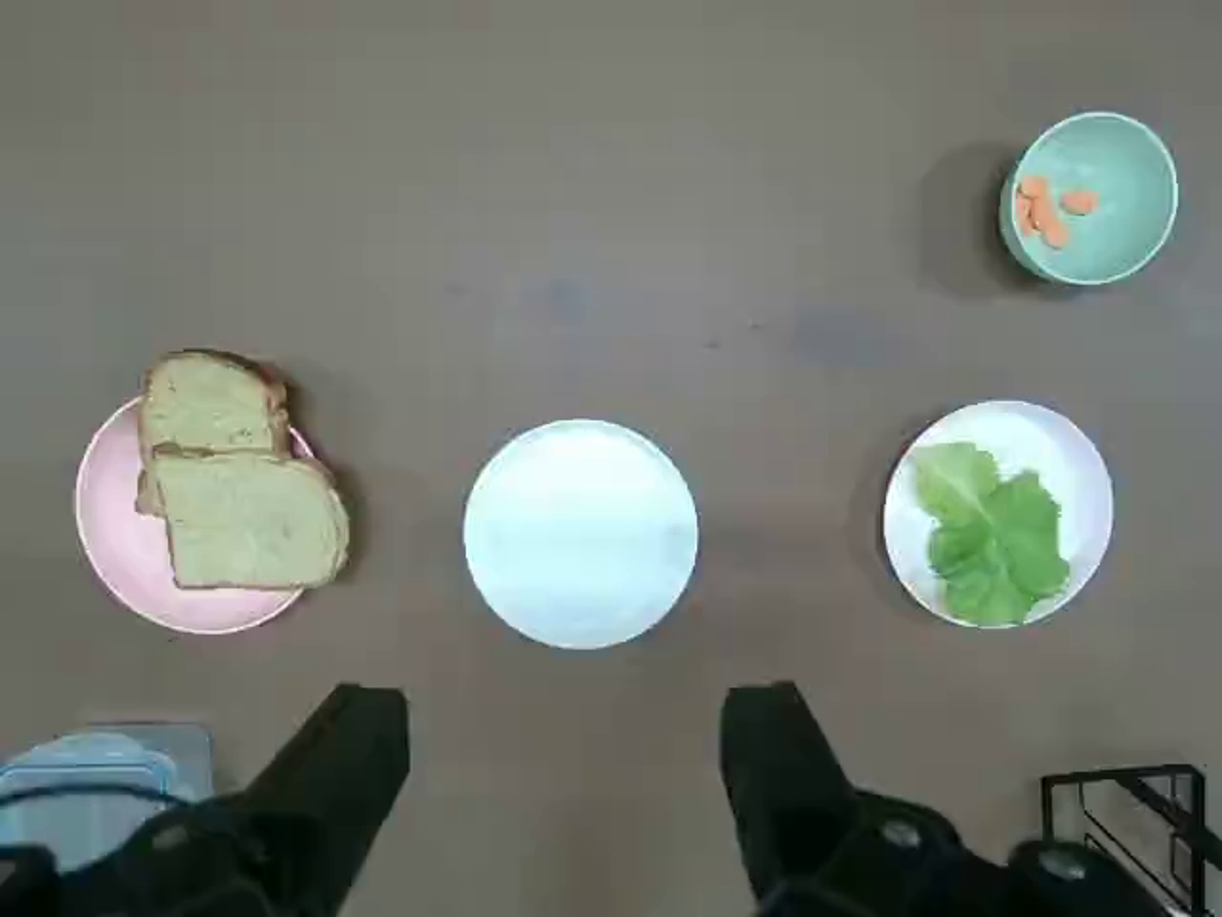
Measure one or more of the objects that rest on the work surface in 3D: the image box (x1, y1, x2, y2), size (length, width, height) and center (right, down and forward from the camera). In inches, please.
1. white plate: [464, 420, 699, 650], [7.1, 7.0, 0.8], [-0.9, 2.4, 23.4] in
2. white plate: [882, 401, 1113, 627], [7.1, 6.9, 0.7], [12.1, 1.7, 23.3] in

